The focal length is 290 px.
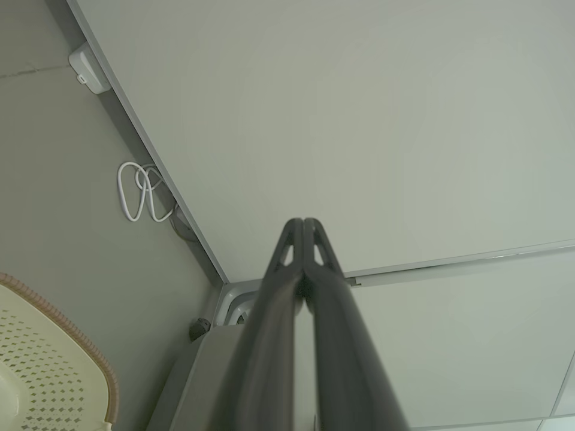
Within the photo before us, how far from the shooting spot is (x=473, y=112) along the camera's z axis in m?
0.600

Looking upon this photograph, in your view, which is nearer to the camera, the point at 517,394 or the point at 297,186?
the point at 297,186

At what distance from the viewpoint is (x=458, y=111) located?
0.603 meters

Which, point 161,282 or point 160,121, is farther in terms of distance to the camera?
point 161,282

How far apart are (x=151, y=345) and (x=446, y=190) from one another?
0.826 metres

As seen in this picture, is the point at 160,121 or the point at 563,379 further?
the point at 563,379

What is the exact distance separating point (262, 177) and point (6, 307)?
1.722ft

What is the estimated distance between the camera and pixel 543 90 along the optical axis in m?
0.551

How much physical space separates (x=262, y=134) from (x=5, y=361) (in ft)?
1.916

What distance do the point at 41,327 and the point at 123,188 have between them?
41.4cm

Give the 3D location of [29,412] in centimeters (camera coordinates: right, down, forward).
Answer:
(-37.2, 28.4, 43.4)

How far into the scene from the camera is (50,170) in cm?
56.5

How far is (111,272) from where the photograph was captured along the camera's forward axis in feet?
2.168

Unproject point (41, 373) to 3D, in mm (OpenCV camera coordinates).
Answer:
(-352, 226, 435)

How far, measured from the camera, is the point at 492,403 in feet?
4.157

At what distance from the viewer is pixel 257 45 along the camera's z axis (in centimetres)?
58.4

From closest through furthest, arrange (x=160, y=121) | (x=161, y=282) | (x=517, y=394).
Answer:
(x=160, y=121) < (x=161, y=282) < (x=517, y=394)

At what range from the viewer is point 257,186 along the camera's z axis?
2.545 ft

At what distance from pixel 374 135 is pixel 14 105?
692mm

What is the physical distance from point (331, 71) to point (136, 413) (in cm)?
84.1

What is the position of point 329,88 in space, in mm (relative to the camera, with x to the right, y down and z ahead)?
(91, -273, 615)

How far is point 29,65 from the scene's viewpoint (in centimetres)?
55.0

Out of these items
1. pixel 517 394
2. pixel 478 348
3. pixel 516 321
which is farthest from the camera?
pixel 517 394
